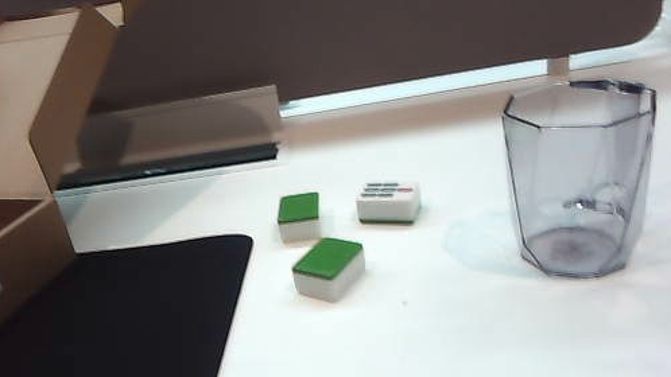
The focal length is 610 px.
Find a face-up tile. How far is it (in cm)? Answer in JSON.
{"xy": [388, 201], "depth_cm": 47.0}
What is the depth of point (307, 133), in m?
0.699
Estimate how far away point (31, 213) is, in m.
0.478
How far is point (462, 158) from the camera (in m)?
0.558
